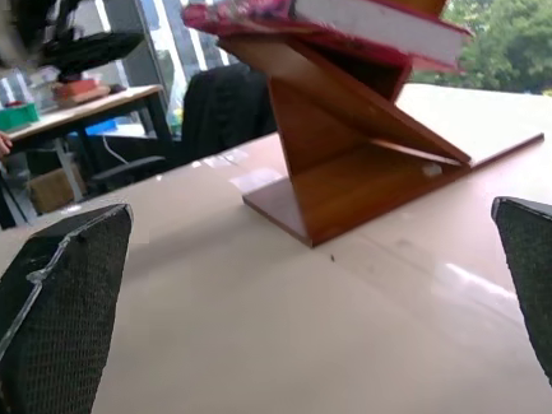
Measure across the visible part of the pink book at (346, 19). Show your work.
Physical size ≈ 19.2 cm
Edges: (228, 0), (467, 40)
Size in pixels = √((467 − 228)² + (40 − 0)²) = 242 px
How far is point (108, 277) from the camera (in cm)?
8.9
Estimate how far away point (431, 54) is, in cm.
39.3
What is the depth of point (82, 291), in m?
0.08
